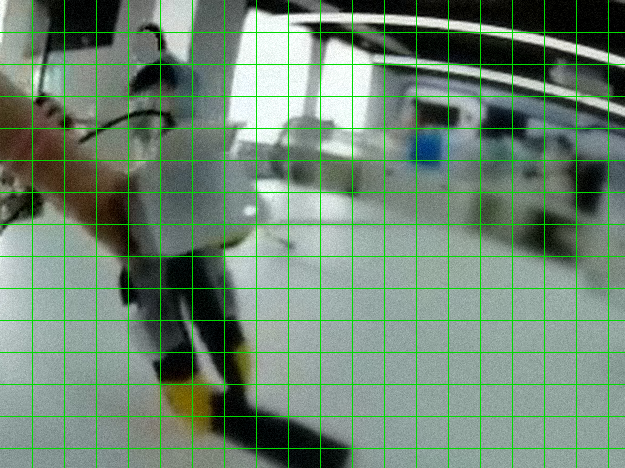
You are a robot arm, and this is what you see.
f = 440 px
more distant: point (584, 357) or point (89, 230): point (584, 357)
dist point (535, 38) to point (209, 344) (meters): 4.83
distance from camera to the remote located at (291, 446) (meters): 0.28
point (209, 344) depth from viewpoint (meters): 0.33
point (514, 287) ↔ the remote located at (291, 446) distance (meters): 0.59
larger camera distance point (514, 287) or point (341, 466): point (514, 287)
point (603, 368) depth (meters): 0.47
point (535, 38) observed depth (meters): 3.93
